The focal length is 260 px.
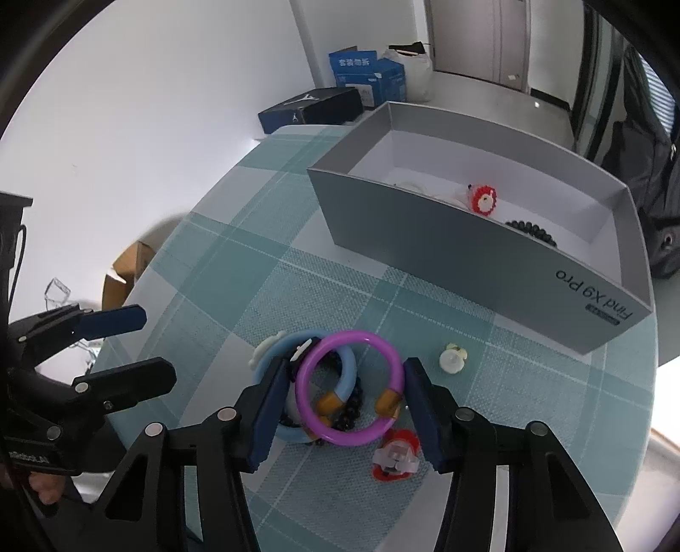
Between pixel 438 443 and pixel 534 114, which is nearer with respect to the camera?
pixel 438 443

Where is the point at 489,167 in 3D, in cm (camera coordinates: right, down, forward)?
(10.0, -9.0, 15.0)

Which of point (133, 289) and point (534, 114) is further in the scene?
point (534, 114)

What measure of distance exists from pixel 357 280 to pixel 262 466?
0.12m

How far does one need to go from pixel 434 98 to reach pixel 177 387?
1758 mm

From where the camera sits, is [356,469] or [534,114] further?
[534,114]

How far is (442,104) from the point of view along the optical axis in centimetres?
113.5

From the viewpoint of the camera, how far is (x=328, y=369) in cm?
13.6

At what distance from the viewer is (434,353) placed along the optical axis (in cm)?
13.0

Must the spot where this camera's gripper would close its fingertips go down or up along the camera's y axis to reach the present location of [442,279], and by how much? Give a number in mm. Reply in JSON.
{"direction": "up", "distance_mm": 45}

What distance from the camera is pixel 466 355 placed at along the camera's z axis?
12.3 centimetres

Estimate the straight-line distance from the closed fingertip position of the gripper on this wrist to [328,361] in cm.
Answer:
1.3

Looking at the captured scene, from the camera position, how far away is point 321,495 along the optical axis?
0.10 m

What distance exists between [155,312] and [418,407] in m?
0.21

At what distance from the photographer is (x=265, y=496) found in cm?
10.6

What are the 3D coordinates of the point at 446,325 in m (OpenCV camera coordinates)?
(0.054, 0.017, 0.135)

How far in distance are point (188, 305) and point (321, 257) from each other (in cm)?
11.0

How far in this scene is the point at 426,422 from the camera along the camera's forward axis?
77 millimetres

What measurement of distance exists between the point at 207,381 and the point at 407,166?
0.22 m

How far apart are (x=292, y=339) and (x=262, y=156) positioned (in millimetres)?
229

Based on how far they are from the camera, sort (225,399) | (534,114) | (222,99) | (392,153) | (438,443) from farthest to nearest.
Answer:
(534,114) > (222,99) > (392,153) > (225,399) > (438,443)

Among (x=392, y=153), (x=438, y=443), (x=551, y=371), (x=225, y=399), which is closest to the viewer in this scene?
(x=438, y=443)

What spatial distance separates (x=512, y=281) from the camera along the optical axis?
0.10 metres

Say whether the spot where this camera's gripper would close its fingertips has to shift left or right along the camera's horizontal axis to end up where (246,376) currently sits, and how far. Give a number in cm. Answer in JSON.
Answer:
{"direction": "left", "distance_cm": 6.1}

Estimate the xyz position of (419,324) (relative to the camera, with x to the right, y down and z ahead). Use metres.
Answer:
(0.039, 0.016, 0.139)

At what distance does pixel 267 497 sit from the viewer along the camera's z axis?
10.6 cm

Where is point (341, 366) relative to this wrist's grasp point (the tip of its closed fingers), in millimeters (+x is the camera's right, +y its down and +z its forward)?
(-4, 1, 4)
